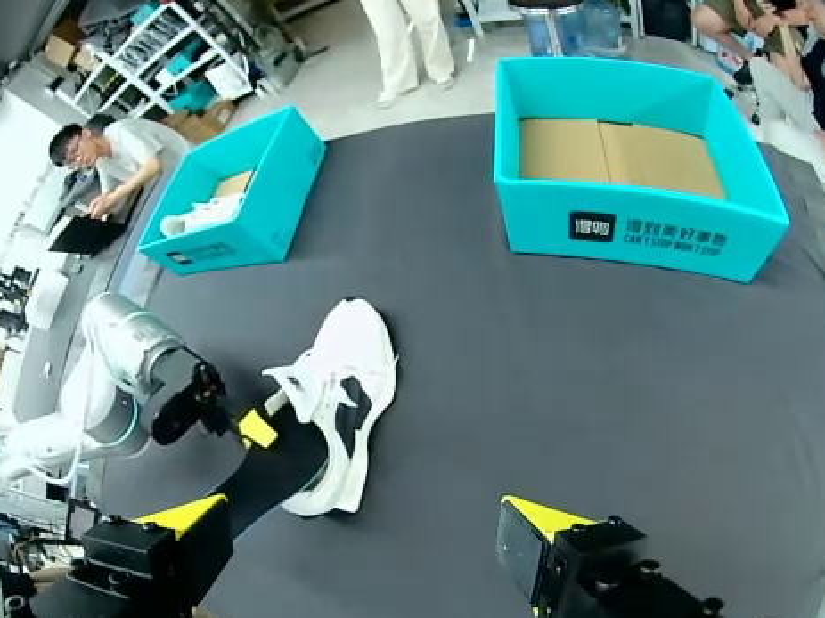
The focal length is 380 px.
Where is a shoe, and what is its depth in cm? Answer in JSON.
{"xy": [341, 387], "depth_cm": 43.8}
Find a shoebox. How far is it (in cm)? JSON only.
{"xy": [626, 161], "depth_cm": 40.9}
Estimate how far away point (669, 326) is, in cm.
34.6
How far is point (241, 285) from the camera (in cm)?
69.5
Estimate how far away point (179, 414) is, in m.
0.405
